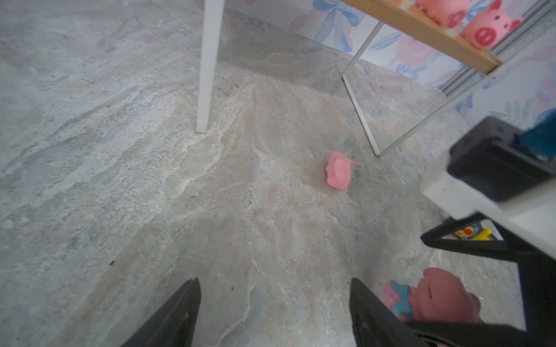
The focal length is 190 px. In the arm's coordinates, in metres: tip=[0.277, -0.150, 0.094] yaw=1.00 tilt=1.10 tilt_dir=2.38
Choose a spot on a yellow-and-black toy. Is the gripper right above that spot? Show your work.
Yellow-and-black toy: pixel (473, 233)
Where the gripper would land: (239, 299)
Error right in the image: about 0.325 m
Error up in the image: about 0.081 m
Image right, in the arm's axes = (cos(yaw), sin(yaw)) = (cos(1.00), sin(1.00)) = (0.540, 0.841)
Image up, in the arm's axes = (-sin(yaw), cos(yaw)) = (-0.841, 0.540)
Move = error right * image right + error up * image up = 0.325 * (0.540, 0.841) + 0.081 * (-0.841, 0.540) = (0.107, 0.317) m
New position = tip + move = (0.277, -0.150) + (0.107, 0.317) = (0.384, 0.167) m
Distance to move = sqrt(0.107^2 + 0.317^2) = 0.335 m
Lined up (within 0.02 m)? 0.335 >= 0.02, so no
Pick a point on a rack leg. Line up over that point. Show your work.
Rack leg: pixel (362, 120)
Where the gripper would land: (239, 299)
Error right in the image: about 0.205 m
Error up in the image: about 0.274 m
Image right, in the arm's axes = (cos(yaw), sin(yaw)) = (cos(1.00), sin(1.00)) = (0.540, 0.841)
Image up, in the arm's axes = (-sin(yaw), cos(yaw)) = (-0.841, 0.540)
Move = error right * image right + error up * image up = 0.205 * (0.540, 0.841) + 0.274 * (-0.841, 0.540) = (-0.120, 0.320) m
New position = tip + move = (0.277, -0.150) + (-0.120, 0.320) = (0.157, 0.170) m
Distance to move = sqrt((-0.120)^2 + 0.320^2) = 0.342 m
Lined up before moving (within 0.02 m)? 0.342 >= 0.02, so no
